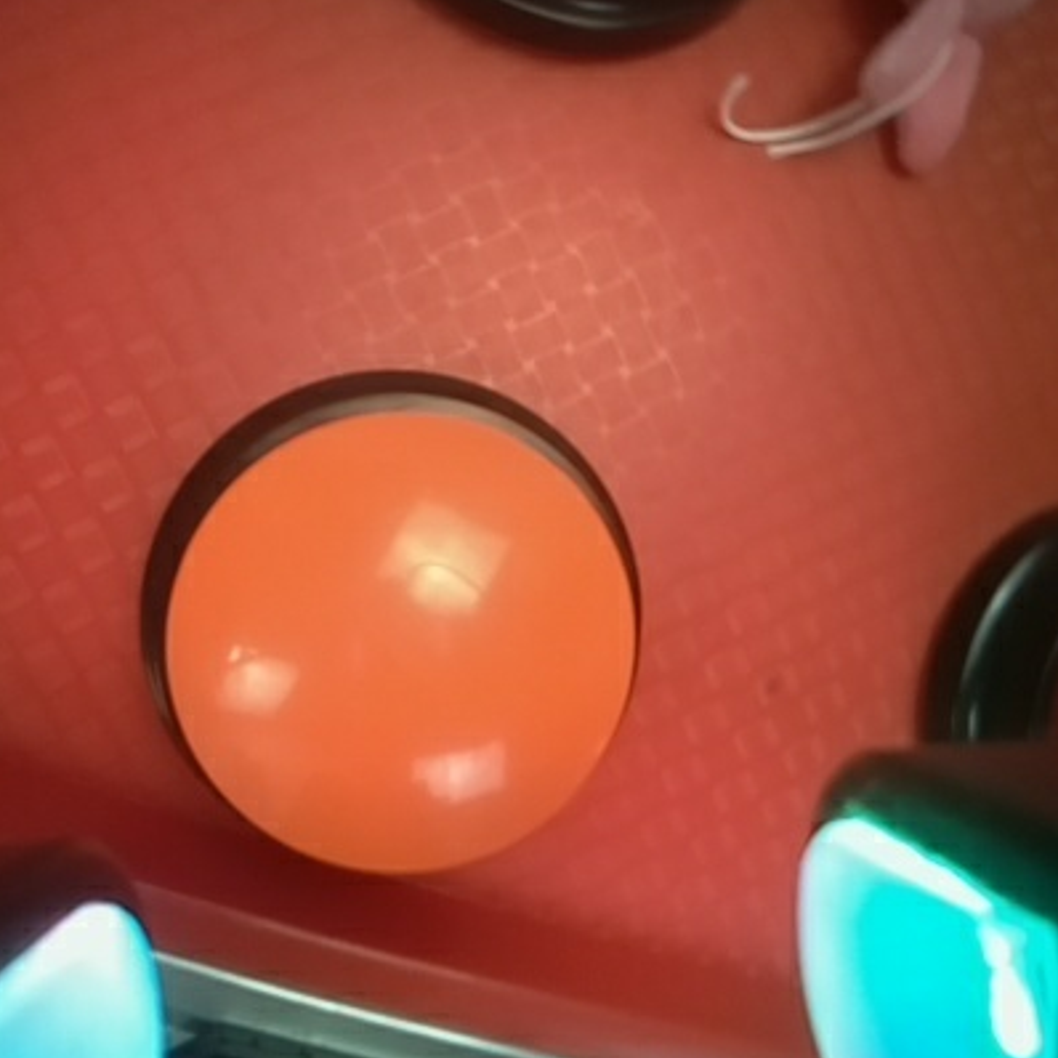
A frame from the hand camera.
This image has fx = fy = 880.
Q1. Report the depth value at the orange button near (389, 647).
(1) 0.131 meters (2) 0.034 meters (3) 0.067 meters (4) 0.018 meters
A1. (1)

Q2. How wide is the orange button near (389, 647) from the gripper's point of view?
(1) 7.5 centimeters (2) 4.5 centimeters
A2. (1)

